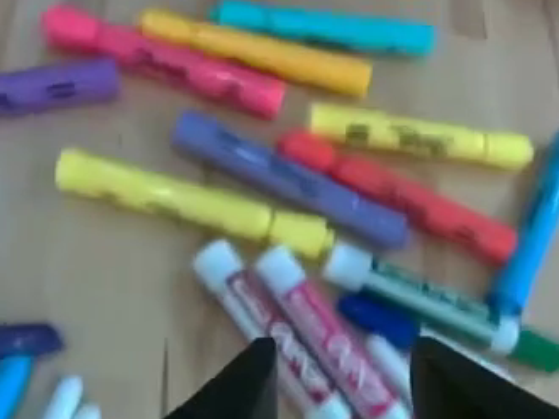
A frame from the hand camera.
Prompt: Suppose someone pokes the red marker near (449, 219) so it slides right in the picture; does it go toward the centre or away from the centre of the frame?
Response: Away from the centre

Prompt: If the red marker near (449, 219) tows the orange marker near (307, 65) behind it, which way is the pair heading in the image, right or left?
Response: Right

